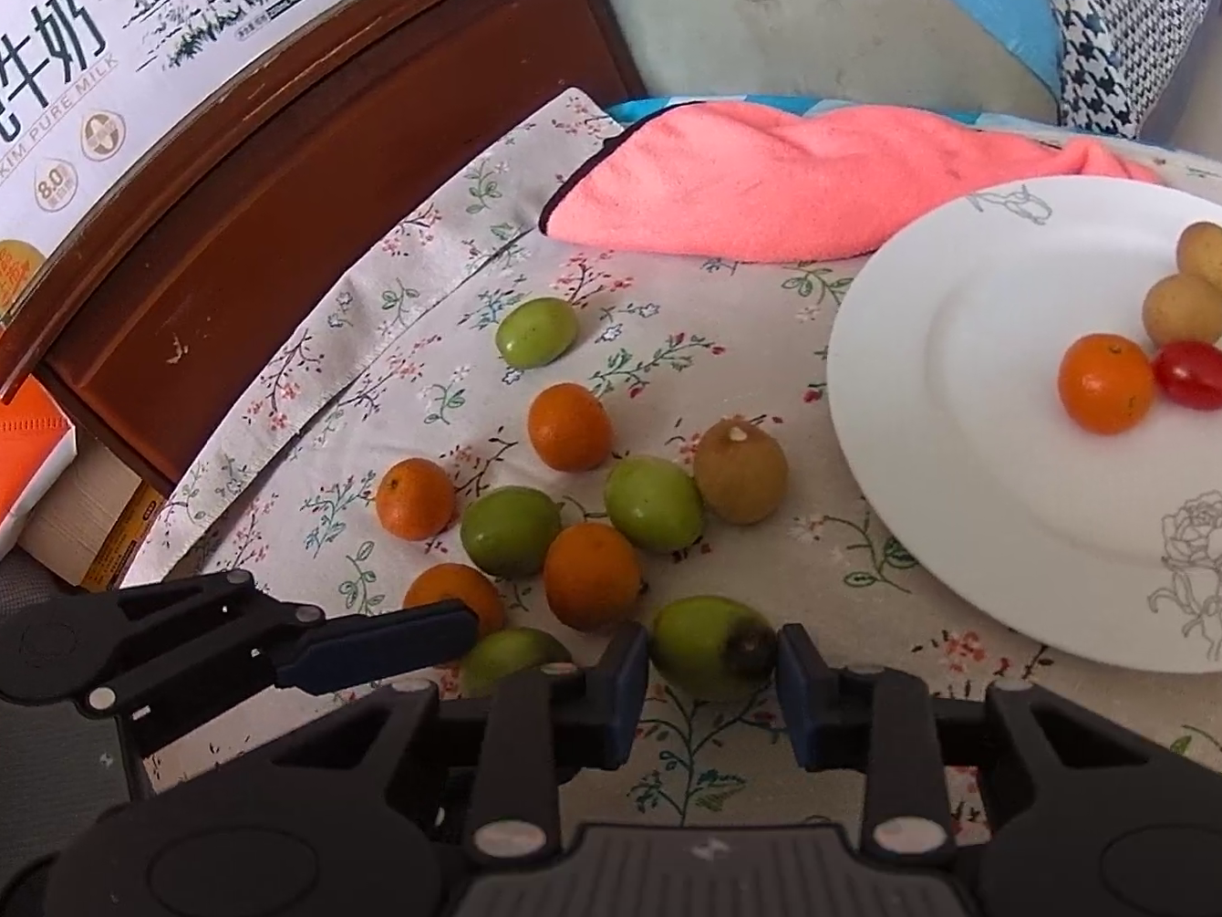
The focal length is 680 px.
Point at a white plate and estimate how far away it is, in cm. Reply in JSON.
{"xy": [1185, 543], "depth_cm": 15.5}
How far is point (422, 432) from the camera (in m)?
0.290
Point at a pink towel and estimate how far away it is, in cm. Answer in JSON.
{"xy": [740, 181], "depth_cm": 29.0}
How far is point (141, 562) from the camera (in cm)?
29.3
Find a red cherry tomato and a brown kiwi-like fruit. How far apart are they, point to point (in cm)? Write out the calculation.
Red cherry tomato: pixel (1196, 374), depth ≈ 16.5 cm
Brown kiwi-like fruit: pixel (740, 469), depth ≈ 19.4 cm
Offset in the image plane ≈ 14.1 cm
Depth offset = 19.4 − 16.5 = 2.9 cm
Total distance = √(offset in the image plane² + depth offset²) = √(14.1² + 2.9²) = 14.4 cm
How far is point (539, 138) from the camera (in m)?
0.409
